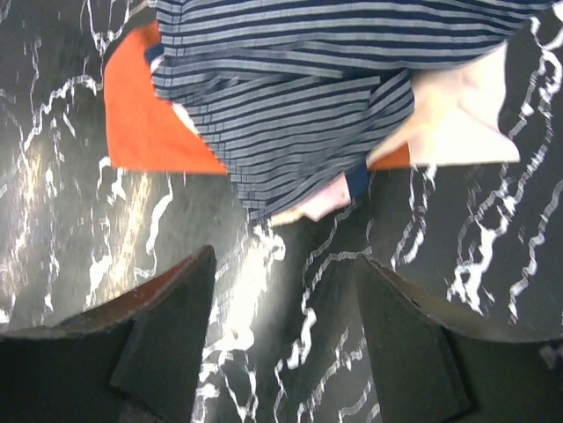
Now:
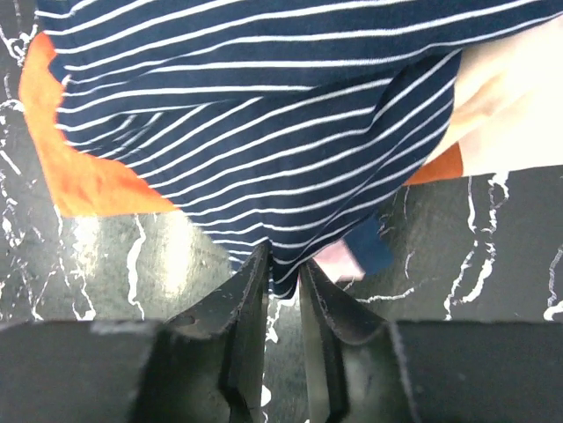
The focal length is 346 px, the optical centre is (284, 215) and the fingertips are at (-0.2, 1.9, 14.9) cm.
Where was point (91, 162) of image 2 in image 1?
[147, 126]
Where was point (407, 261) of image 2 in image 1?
[368, 226]
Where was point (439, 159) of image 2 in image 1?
[394, 153]
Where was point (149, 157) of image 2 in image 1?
[208, 111]
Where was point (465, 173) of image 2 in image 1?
[411, 161]
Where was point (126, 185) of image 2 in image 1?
[170, 146]
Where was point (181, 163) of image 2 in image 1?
[230, 118]
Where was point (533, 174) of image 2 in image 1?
[451, 173]
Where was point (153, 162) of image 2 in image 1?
[209, 116]
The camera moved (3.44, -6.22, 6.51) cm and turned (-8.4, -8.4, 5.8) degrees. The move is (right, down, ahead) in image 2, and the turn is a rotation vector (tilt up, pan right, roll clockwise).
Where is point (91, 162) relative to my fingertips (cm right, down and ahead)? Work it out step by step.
Match in image 1: (147, 126)
Lens distortion: small
With the camera's turn undone = (147, 126) rotated by (8.4, 8.4, -5.8) degrees = (187, 87)
Disparity in x = 187 - 91 = 96 px
Pixels from centre = 187 - 284 = -97 px
Depth = (focal length * move right - pixels from centre * move ahead) / disparity = (346 * 3.44 - (-97) * 6.51) / 96 = (1190.24 - (-631.47)) / 96 = 1821.71 / 96 = 19.0 cm
Right of the camera = (x - centre x) * depth / focal length = (91 - 284) * 19.0 / 346 = -10.6 cm
Down from the camera = (y - centre y) * depth / focal length = (162 - 215) * 19.0 / 346 = -2.9 cm
Offset = (right, down, depth) - fingertips = (-10.6, -2.9, 19.0) - (-0.2, 1.9, 14.9) = (-10.4, -4.8, 4.1) cm
Would the fingertips close on that exact spot? no
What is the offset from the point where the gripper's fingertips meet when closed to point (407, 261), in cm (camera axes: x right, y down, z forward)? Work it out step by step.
Match in image 1: (368, 226)
Lens distortion: small
With the camera's turn undone = (368, 226) rotated by (8.4, 8.4, -5.8) degrees = (423, 163)
Disparity in y = 163 - 261 = -98 px
Pixels from centre = 163 - 215 = -52 px
Depth = (focal length * move down - pixels from centre * move ahead) / disparity = (346 * (-6.22) - (-52) * 6.51) / (-98) = (-2152.12 - (-338.52)) / (-98) = -1813.6 / (-98) = 18.5 cm
Right of the camera = (x - centre x) * depth / focal length = (407 - 284) * 18.5 / 346 = 6.6 cm
Down from the camera = (y - centre y) * depth / focal length = (261 - 215) * 18.5 / 346 = 2.5 cm
Offset = (right, down, depth) - fingertips = (6.6, 2.5, 18.5) - (-0.2, 1.9, 14.9) = (6.8, 0.6, 3.6) cm
Would the fingertips close on that exact spot? no
